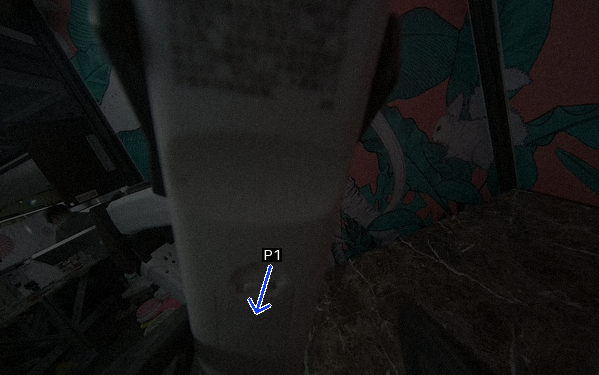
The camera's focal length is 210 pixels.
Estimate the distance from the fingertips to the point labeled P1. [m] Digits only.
0.03
